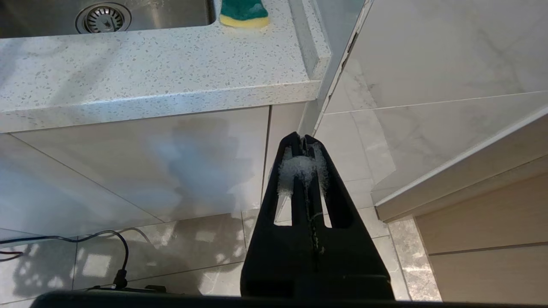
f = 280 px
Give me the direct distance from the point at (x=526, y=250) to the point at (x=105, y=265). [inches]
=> Roughly 47.0 in in a straight line.
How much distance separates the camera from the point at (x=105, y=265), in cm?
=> The depth is 90.1 cm.
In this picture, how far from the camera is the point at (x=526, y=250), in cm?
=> 65.1 cm from the camera.
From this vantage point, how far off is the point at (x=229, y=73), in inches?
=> Maybe 11.7 in.
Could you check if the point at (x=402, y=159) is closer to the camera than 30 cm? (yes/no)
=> No
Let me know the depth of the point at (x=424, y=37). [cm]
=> Roughly 24.0 cm.
